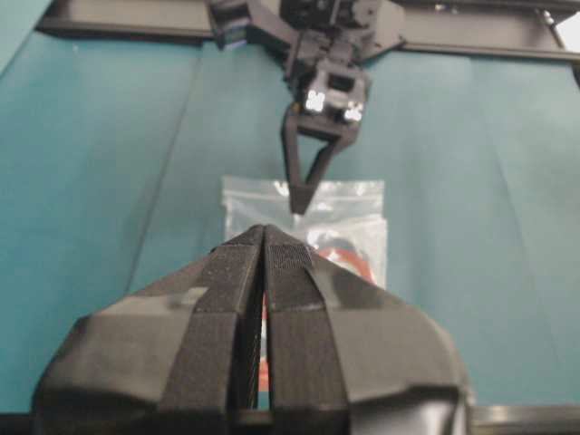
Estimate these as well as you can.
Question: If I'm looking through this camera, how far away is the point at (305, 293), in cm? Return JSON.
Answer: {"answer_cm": 8.8}

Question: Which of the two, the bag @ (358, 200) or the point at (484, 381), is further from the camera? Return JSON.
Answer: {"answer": "bag @ (358, 200)"}

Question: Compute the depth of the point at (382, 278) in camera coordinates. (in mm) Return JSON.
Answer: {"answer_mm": 400}

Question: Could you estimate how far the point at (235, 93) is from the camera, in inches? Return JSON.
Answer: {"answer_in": 21.3}

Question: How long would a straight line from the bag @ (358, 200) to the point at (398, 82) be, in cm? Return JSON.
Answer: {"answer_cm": 18.0}

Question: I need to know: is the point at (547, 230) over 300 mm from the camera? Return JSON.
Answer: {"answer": true}

